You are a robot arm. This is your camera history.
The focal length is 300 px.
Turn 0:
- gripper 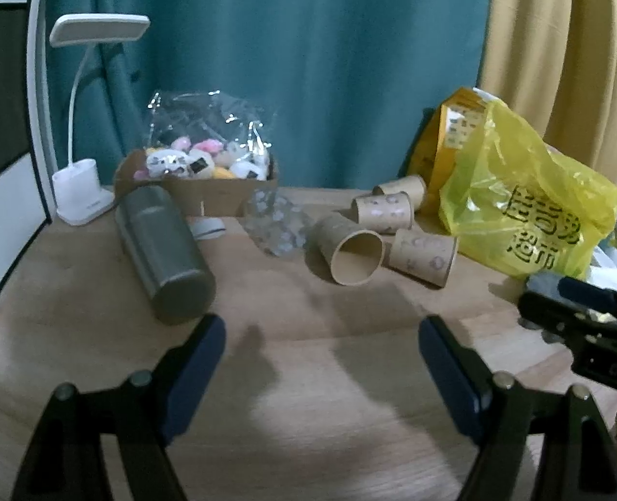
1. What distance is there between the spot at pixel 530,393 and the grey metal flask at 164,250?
About 28.2 centimeters.
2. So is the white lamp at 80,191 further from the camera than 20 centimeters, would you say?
Yes.
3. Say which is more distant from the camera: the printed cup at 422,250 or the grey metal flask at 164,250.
The printed cup.
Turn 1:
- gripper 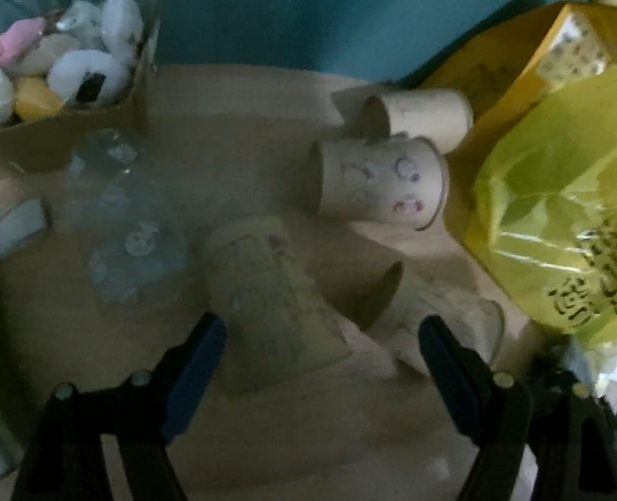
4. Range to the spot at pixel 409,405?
About 19.8 centimeters.
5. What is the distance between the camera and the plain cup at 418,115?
About 21.3 centimeters.
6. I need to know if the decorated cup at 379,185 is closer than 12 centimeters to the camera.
No.
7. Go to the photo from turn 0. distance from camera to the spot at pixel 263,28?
About 38.2 centimeters.
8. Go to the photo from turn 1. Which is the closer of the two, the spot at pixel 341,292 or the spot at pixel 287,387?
The spot at pixel 287,387.
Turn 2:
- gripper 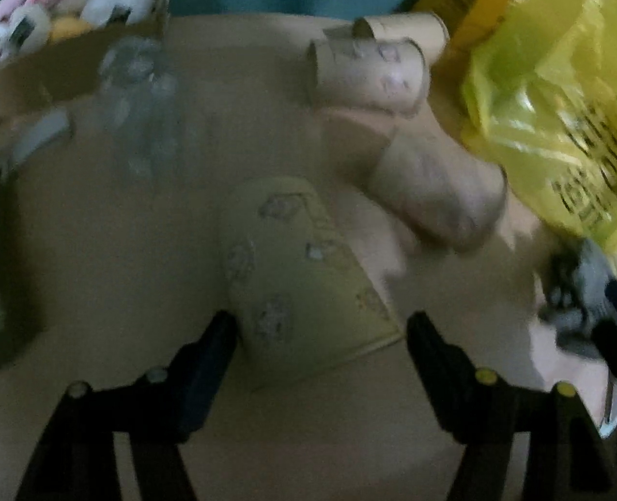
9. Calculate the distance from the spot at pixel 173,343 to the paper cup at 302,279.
About 9.5 centimeters.
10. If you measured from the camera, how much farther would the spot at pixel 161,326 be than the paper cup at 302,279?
About 4.2 centimeters.
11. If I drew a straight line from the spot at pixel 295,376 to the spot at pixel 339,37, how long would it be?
About 33.3 centimeters.
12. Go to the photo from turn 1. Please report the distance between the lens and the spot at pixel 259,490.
About 15.0 centimeters.
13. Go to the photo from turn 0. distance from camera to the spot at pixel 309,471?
About 18.2 centimeters.
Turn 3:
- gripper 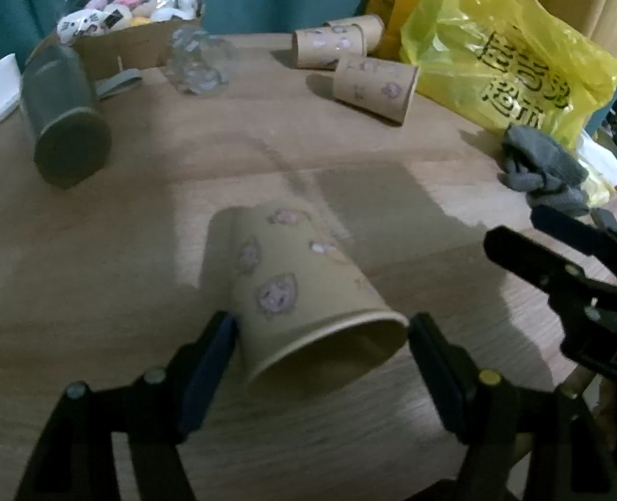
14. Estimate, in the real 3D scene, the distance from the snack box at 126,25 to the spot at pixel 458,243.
About 44.6 centimeters.
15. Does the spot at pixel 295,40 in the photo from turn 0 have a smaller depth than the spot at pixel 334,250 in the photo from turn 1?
No.
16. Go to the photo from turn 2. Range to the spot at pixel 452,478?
About 15.8 centimeters.
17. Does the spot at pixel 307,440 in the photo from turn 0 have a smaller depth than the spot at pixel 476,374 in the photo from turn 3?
No.
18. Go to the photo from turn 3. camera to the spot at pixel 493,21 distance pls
About 25.1 centimeters.
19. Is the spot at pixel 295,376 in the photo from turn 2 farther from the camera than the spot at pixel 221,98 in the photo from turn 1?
No.
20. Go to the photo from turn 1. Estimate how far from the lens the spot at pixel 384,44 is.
About 23.4 centimeters.
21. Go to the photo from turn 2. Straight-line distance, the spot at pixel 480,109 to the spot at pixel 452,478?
About 31.6 centimeters.
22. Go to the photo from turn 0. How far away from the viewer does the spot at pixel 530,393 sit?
About 6.1 centimeters.
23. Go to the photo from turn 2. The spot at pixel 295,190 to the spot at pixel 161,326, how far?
About 10.7 centimeters.
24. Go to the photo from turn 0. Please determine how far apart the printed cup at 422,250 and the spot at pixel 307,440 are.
About 26.0 centimeters.
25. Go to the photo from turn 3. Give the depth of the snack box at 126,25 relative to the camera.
About 23.5 centimeters.
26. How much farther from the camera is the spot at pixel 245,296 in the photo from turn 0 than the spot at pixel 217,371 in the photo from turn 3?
23.3 centimeters.
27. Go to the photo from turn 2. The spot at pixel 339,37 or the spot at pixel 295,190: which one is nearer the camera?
The spot at pixel 295,190.
